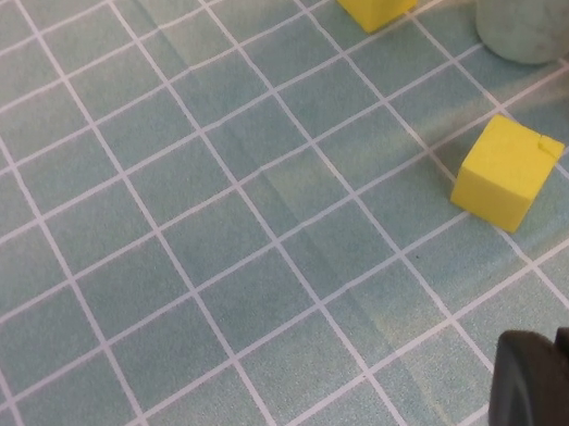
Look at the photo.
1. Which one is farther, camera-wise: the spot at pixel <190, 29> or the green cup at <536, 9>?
spot at pixel <190, 29>
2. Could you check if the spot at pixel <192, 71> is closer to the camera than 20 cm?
No.
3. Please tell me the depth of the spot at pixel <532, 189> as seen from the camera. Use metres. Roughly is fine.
0.30
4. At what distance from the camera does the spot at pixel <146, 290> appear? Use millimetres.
326
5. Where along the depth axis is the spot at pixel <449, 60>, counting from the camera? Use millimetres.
375
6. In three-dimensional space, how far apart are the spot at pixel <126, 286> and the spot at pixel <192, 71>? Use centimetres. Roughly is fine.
13
